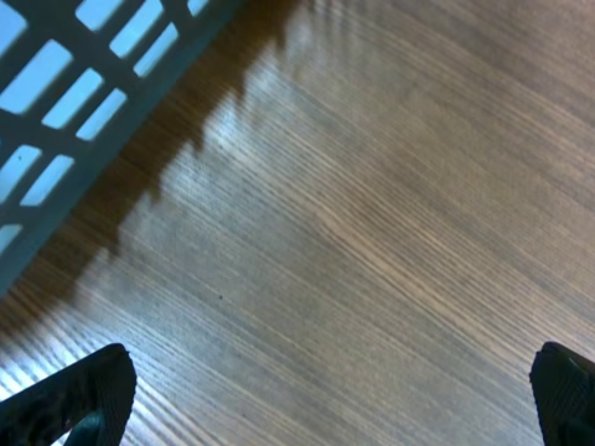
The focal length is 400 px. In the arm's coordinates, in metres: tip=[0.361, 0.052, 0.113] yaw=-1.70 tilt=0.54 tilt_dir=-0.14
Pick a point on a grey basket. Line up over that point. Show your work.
Grey basket: at (60, 68)
Where the gripper would land: (332, 306)
Gap right in the picture ≈ -0.094 m
Gap up in the picture ≈ 0.090 m
Picture right, in the arm's axes = (cos(yaw), sin(yaw)) = (cos(-1.70), sin(-1.70)) = (-0.129, -0.992)
Picture up, in the arm's axes = (-sin(yaw), cos(yaw)) = (0.992, -0.129)
Move = gap right × picture right + gap up × picture up = -0.094 × (-0.129, -0.992) + 0.090 × (0.992, -0.129) = (0.101, 0.082) m
New position = tip + move = (0.361, 0.052) + (0.101, 0.082) = (0.462, 0.134) m
Distance to move = √(0.101² + 0.082²) = 0.130 m
Already lined up (within 0.02 m)? 0.130 ≥ 0.02, so no
